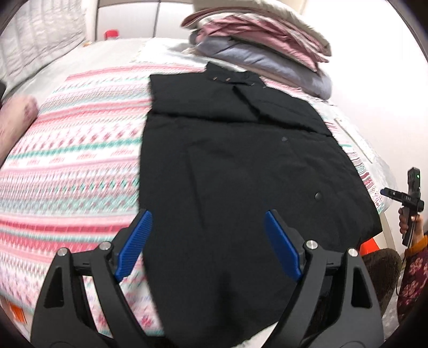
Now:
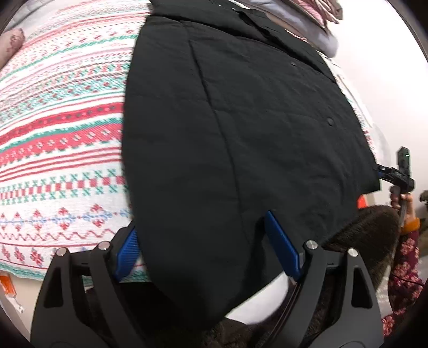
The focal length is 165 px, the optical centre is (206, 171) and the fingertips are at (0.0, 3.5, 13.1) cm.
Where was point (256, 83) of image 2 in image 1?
[244, 188]
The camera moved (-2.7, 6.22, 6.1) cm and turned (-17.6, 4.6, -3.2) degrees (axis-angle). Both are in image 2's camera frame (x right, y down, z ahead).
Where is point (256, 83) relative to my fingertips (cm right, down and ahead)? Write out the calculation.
Match in image 1: (244, 188)
Lens distortion: too large to triangulate
Estimated depth ≈ 17.8 cm
Right of the camera ≈ 6.3 cm
Down from the camera ≈ -11.1 cm
Offset = (right, down, depth) − fingertips = (6.3, -11.1, 17.8) − (0.0, 3.5, 13.1) = (6.3, -14.6, 4.7) cm
Would the fingertips close on that exact spot? no
